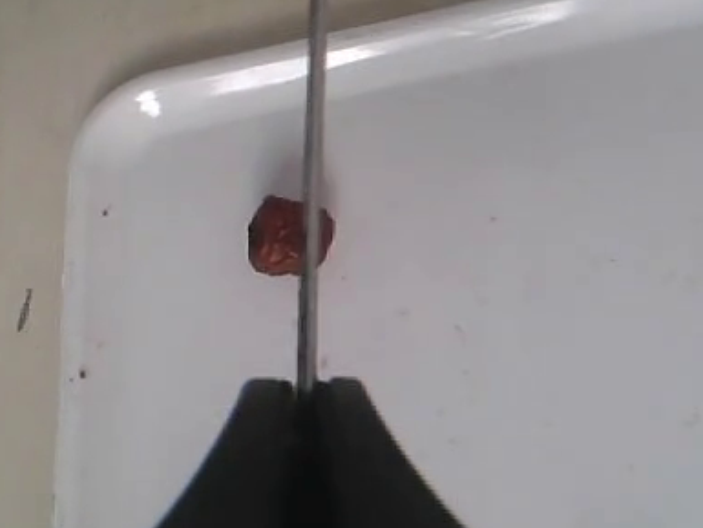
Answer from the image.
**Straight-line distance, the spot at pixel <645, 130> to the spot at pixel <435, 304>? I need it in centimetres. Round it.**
Around 8 cm, point to point.

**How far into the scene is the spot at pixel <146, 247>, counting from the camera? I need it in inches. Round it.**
It's roughly 11 in from the lens.

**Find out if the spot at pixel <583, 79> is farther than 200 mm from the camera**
Yes.

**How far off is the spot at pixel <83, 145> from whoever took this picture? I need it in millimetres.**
Its depth is about 289 mm.

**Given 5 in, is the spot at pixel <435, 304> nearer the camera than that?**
No.

